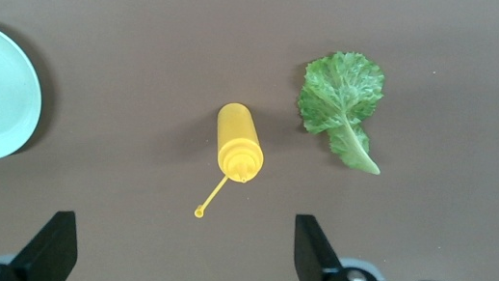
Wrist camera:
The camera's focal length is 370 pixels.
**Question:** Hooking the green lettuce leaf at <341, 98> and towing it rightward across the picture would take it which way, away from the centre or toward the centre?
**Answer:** Away from the centre.

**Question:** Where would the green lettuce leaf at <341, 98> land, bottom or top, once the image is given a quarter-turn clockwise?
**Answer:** Bottom.

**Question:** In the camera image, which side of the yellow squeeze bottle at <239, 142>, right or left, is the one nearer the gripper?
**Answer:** Left.

